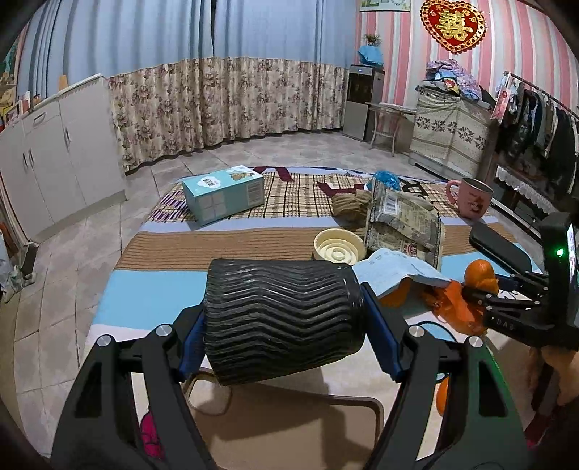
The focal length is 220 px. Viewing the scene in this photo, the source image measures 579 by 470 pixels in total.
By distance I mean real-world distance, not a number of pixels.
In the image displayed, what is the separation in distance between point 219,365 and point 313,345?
4.2 cm

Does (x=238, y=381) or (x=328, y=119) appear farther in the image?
(x=328, y=119)

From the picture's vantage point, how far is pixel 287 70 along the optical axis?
208.6cm

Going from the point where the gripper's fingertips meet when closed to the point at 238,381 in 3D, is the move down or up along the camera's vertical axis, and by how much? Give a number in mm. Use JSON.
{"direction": "down", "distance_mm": 35}

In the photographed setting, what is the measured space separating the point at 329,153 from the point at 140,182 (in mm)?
1763

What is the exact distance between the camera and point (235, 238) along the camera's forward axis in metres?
0.28

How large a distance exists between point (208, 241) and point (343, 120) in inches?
120.20

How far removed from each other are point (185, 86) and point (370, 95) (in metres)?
2.12

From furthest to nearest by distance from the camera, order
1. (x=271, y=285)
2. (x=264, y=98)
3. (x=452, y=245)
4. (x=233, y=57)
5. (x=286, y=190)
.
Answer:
(x=264, y=98), (x=233, y=57), (x=286, y=190), (x=452, y=245), (x=271, y=285)

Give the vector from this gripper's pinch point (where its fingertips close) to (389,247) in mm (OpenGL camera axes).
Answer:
(110, 15, -99)

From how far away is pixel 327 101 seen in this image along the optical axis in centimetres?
257.8

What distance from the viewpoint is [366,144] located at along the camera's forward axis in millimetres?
2542

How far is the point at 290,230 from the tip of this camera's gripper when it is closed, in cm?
16.8

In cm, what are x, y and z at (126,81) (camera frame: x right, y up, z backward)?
(-140.2, 128.1, -120.6)

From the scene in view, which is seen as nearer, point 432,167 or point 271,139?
point 432,167

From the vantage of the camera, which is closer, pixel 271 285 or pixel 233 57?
pixel 271 285

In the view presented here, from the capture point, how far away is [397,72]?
2071 millimetres

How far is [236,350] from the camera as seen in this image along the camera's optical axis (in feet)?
0.27

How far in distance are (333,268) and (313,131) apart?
3.07m

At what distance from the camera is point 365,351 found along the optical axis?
0.535ft

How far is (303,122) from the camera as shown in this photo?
260.4 centimetres

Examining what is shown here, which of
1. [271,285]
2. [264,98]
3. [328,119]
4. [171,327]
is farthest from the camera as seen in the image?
[328,119]

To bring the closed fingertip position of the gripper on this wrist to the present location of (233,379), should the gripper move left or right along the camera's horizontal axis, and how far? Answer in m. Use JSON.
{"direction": "left", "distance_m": 0.025}

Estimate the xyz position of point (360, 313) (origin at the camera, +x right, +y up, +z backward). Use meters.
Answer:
(0.033, -0.039, -0.095)

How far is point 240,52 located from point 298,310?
2471mm

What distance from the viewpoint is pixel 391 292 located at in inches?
6.77

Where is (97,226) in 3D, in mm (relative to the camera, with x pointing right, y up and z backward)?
(-1234, 19, -1042)
